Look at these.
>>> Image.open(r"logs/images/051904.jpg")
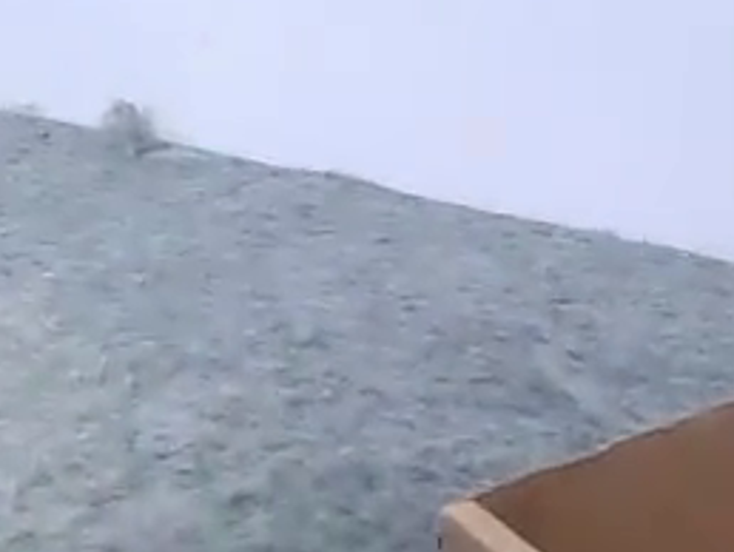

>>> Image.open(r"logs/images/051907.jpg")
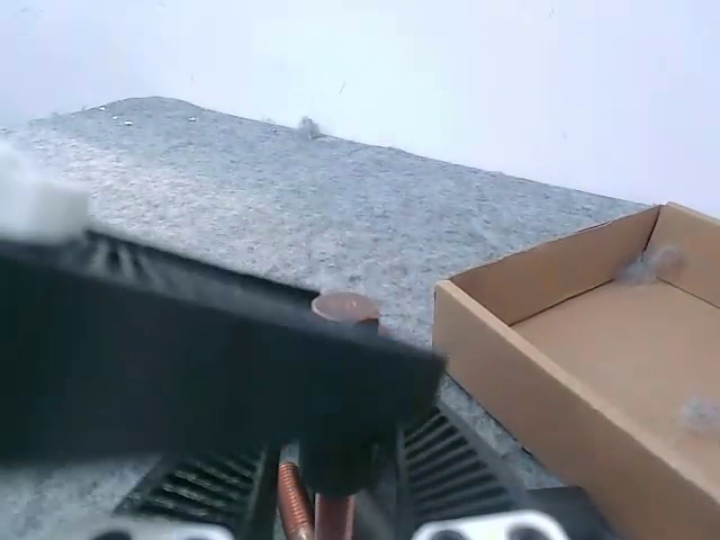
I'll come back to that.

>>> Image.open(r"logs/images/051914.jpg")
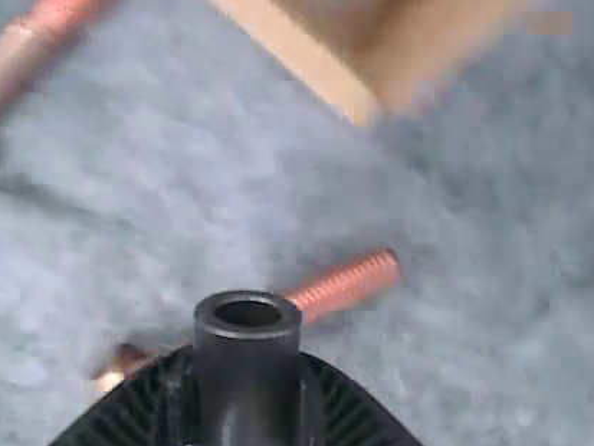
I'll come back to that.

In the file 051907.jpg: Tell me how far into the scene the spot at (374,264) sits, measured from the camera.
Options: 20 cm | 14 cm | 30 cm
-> 30 cm
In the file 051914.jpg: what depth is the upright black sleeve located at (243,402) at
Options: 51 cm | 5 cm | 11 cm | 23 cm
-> 11 cm
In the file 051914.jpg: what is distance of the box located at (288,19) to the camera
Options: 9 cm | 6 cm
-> 9 cm
